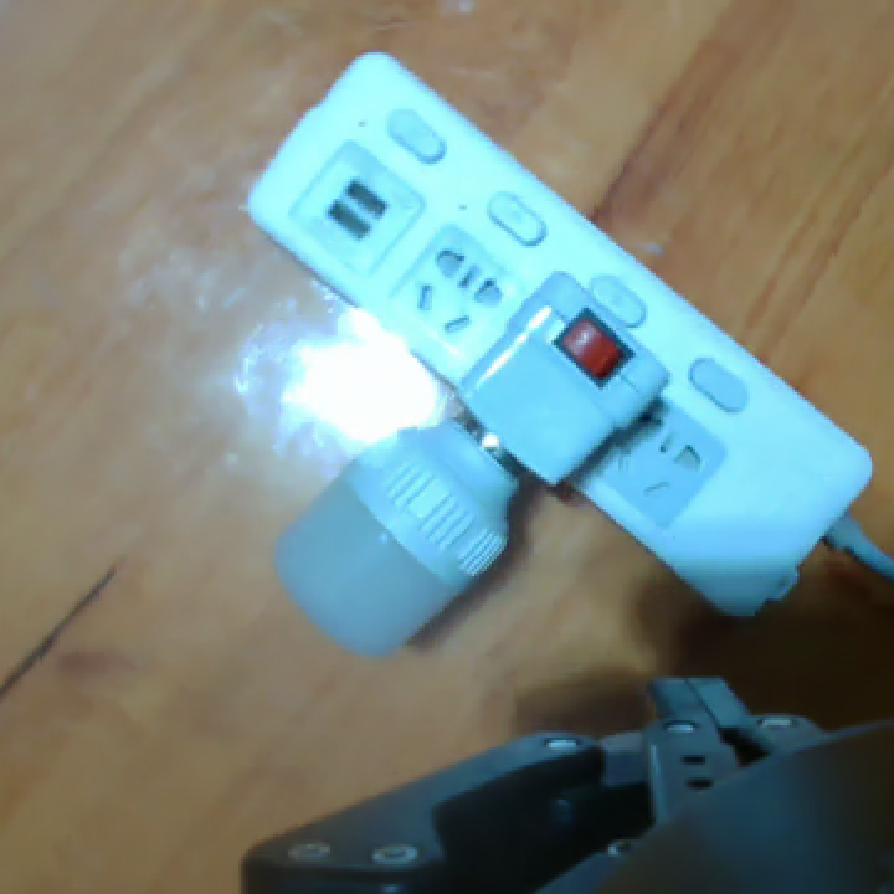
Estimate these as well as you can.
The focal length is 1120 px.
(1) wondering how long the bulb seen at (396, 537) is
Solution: ~6.9 cm.
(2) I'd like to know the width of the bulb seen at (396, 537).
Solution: ~4.6 cm.
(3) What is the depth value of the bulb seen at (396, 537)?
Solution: ~29.8 cm.
